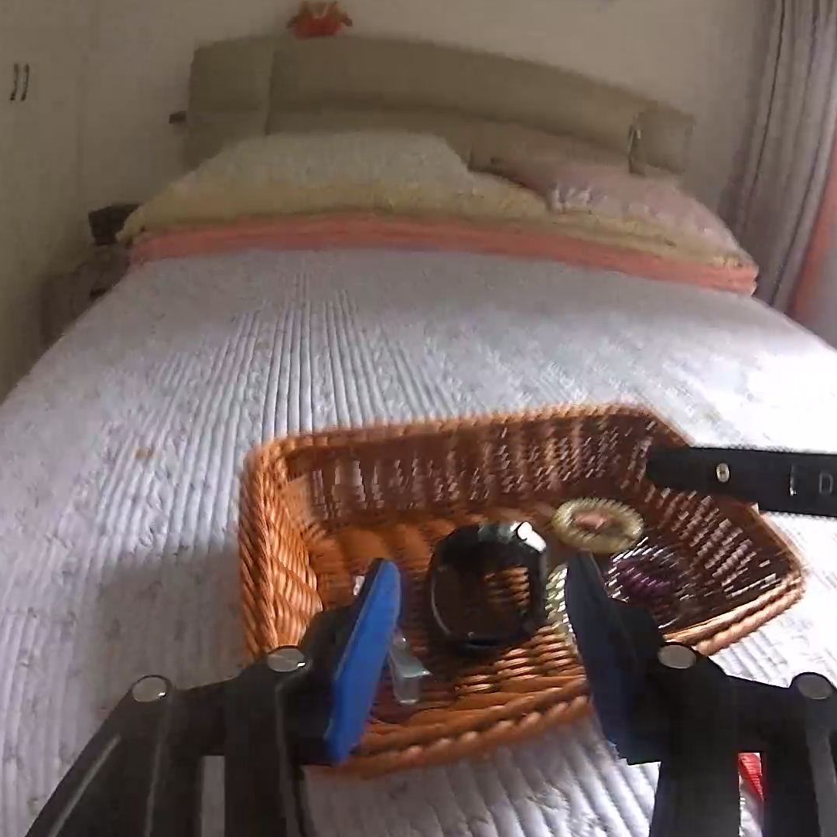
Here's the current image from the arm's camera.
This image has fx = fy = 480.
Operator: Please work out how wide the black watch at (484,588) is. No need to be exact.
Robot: 58 mm
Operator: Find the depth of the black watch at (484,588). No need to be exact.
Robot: 228 mm
